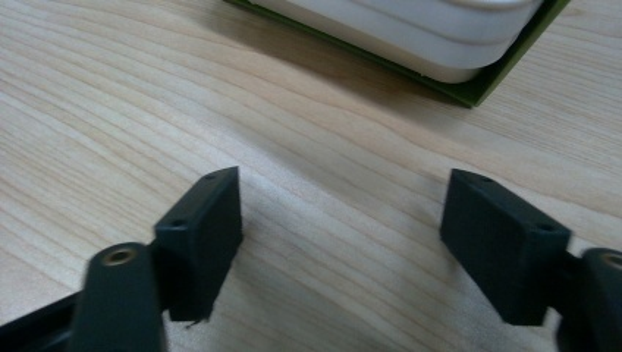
1. Which is nearest the camera out of the point at <251, 308> and the point at <167, 104>?
point at <251, 308>
2. i need the depth for the point at <250, 94>
(Unit: m) Leave out the unit.
0.136
3. Does the camera see the point at <464, 228> from a shorter distance than the point at <335, 40>? Answer yes or no.
yes
4. How far does the point at <596, 41> lie from the point of view of this shot in m? Leave out the unit.
0.150
5. Range to the point at <550, 241> in m? Leave out the unit.
0.062
